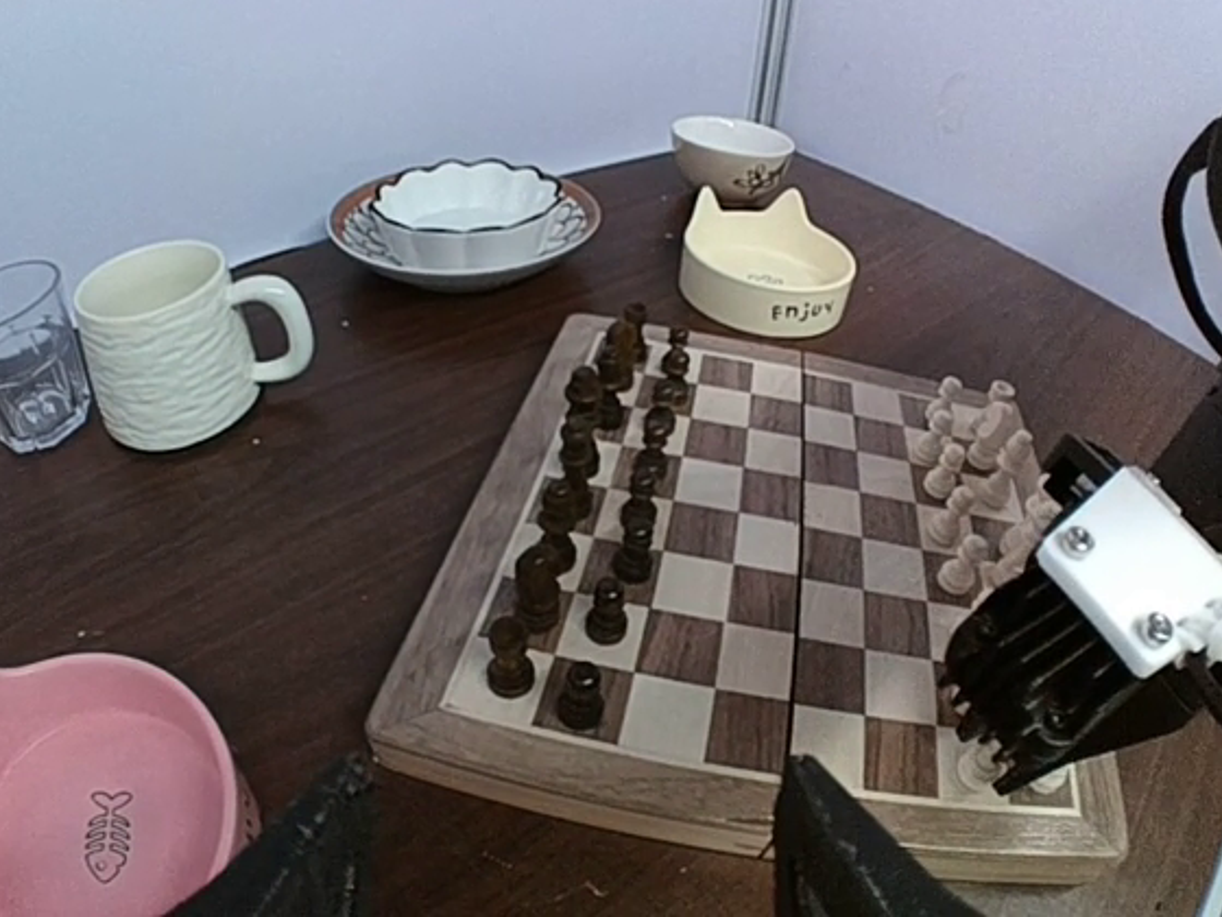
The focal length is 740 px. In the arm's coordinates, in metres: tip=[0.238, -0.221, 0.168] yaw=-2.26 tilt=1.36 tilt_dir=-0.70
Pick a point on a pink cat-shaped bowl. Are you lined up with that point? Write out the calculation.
Pink cat-shaped bowl: at (86, 791)
Spot straight below the gripper: below the image
Offset right in the image ~ -0.173 m
Offset up in the image ~ 0.039 m
Image right, in the arm's axes = (cos(yaw), sin(yaw)) = (cos(-2.26), sin(-2.26)) = (-0.636, -0.772)
Image up, in the arm's axes = (-sin(yaw), cos(yaw)) = (0.772, -0.636)
Move = offset right * image right + offset up * image up = -0.173 * (-0.636, -0.772) + 0.039 * (0.772, -0.636) = (0.140, 0.109) m
Goal = tip + move = (0.238, -0.221) + (0.140, 0.109) = (0.378, -0.112) m
Distance to move = sqrt(0.140**2 + 0.109**2) = 0.177 m
Lined up (within 0.02 m)? 0.177 >= 0.02, so no
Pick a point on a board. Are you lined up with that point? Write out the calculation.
Board: at (791, 623)
Spot straight below the gripper: below the image
Offset right in the image ~ 0.091 m
Offset up in the image ~ 0.127 m
Image right, in the arm's axes = (cos(yaw), sin(yaw)) = (cos(-2.26), sin(-2.26)) = (-0.636, -0.772)
Image up, in the arm's axes = (-sin(yaw), cos(yaw)) = (0.772, -0.636)
Move = offset right * image right + offset up * image up = 0.091 * (-0.636, -0.772) + 0.127 * (0.772, -0.636) = (0.040, -0.151) m
Goal = tip + move = (0.238, -0.221) + (0.040, -0.151) = (0.278, -0.372) m
Distance to move = sqrt(0.040**2 + (-0.151)**2) = 0.156 m
Lined up (within 0.02 m)? 0.156 >= 0.02, so no
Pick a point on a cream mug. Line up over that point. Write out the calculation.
Cream mug: at (180, 376)
Spot straight below the gripper: below the image
Offset right in the image ~ -0.200 m
Offset up in the image ~ 0.245 m
Image right, in the arm's axes = (cos(yaw), sin(yaw)) = (cos(-2.26), sin(-2.26)) = (-0.636, -0.772)
Image up, in the arm's axes = (-sin(yaw), cos(yaw)) = (0.772, -0.636)
Move = offset right * image right + offset up * image up = -0.200 * (-0.636, -0.772) + 0.245 * (0.772, -0.636) = (0.316, -0.001) m
Goal = tip + move = (0.238, -0.221) + (0.316, -0.001) = (0.554, -0.222) m
Distance to move = sqrt(0.316**2 + (-0.001)**2) = 0.316 m
Lined up before the move (within 0.02 m)? 0.316 >= 0.02, so no
